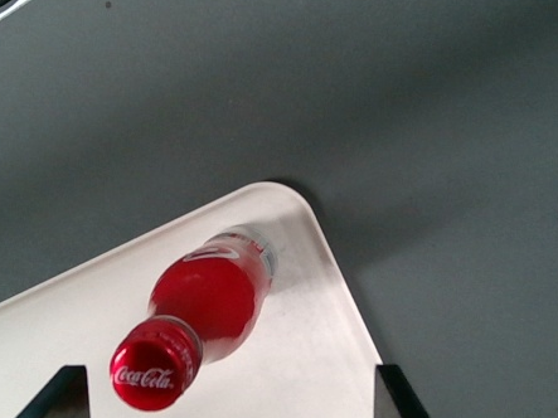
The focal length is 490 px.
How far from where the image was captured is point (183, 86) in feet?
1.080

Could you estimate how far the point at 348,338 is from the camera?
332 mm

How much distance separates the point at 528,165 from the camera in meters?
0.317

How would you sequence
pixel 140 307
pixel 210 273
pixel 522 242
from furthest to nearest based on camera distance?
1. pixel 140 307
2. pixel 522 242
3. pixel 210 273

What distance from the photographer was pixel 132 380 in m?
0.168

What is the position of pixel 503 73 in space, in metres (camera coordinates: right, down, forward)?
(0.143, -0.086, 0.314)

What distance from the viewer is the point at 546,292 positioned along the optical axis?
12.72 inches

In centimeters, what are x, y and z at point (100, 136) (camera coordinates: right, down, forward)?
(-12.6, -5.1, 33.6)

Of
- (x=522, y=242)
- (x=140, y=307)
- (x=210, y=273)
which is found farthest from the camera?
(x=140, y=307)

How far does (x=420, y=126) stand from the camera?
0.320 meters

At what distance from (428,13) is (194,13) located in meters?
0.154

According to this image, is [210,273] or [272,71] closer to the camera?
[210,273]

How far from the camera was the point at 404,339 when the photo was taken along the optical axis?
0.332 m

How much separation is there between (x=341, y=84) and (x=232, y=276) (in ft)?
0.517

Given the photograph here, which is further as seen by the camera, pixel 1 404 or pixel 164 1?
pixel 1 404

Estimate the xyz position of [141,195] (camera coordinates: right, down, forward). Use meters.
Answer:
(-0.097, -0.009, 0.337)

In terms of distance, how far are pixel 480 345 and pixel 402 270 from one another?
0.238 feet

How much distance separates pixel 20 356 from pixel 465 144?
13.81 inches

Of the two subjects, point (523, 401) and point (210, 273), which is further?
point (523, 401)

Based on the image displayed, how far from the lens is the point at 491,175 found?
0.319 metres

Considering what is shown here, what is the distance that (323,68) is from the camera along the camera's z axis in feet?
1.056

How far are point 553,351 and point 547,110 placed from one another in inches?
6.22

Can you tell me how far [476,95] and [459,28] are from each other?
0.145 feet
